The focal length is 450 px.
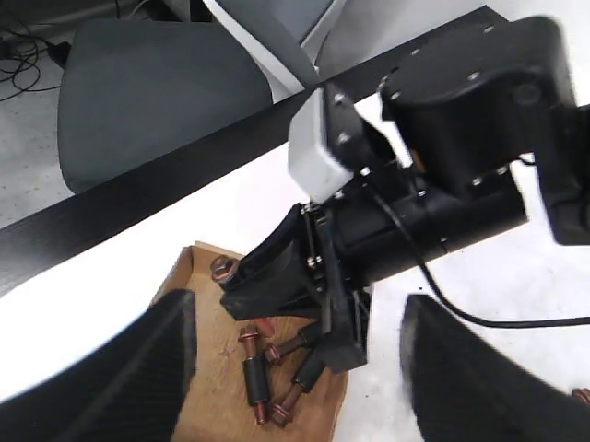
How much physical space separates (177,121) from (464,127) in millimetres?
712

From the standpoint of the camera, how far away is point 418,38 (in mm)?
637

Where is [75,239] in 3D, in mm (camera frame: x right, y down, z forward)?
(-196, 34, 408)

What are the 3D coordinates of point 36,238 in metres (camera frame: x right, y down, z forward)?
(-0.228, 0.032, 0.404)

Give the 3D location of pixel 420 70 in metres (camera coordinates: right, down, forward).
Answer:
(0.058, -0.060, 0.210)

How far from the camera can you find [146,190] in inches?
17.56

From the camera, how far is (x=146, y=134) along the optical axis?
0.81 m

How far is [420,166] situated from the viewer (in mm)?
225

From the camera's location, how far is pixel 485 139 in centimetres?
19.6

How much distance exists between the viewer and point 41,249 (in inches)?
15.69

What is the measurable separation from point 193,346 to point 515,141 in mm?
156

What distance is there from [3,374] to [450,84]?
0.37 m

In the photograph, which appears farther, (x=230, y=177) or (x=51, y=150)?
(x=51, y=150)

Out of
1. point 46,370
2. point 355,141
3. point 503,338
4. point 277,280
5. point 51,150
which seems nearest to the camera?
point 355,141

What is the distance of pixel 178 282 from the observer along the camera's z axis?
0.38 metres

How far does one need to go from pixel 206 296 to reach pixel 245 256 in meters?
0.14

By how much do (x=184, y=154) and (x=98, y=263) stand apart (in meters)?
0.14

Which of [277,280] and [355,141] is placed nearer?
[355,141]

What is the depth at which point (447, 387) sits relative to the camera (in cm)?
9.0

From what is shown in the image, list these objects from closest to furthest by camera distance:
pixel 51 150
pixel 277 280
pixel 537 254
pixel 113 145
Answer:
pixel 277 280
pixel 537 254
pixel 113 145
pixel 51 150

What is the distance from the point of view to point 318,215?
253 mm
